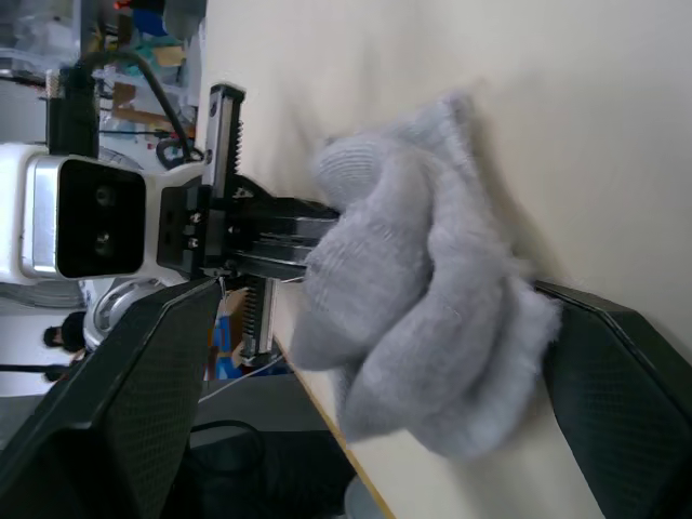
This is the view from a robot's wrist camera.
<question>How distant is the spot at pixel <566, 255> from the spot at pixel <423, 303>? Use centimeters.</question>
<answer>Roughly 3.6 centimeters</answer>
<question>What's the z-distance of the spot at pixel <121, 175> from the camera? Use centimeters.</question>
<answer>Roughly 15.0 centimeters</answer>
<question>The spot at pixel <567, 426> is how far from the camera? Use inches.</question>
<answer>Roughly 3.1 inches</answer>
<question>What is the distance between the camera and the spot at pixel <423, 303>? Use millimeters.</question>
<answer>Roughly 82 millimeters</answer>
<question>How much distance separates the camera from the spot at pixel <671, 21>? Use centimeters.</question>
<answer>Roughly 7.8 centimeters</answer>
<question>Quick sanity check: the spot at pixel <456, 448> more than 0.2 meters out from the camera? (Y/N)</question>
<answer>N</answer>
